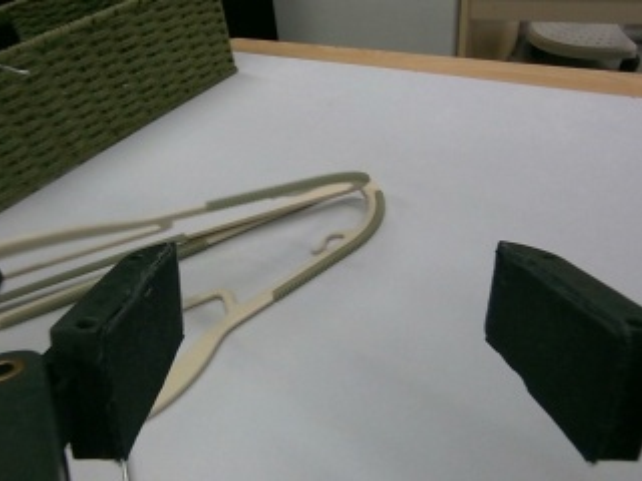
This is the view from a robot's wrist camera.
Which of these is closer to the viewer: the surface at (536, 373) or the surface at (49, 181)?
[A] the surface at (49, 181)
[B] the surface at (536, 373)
B
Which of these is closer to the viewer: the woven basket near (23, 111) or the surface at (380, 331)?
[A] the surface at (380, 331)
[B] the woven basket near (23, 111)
A
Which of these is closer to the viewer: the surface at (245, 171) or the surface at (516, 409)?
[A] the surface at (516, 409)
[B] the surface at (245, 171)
A
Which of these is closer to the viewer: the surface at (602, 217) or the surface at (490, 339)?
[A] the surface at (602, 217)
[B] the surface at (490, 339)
B
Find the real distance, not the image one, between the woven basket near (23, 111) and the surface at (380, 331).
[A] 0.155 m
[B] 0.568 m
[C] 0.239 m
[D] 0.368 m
D
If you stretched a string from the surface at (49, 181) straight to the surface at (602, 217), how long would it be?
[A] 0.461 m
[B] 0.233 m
A
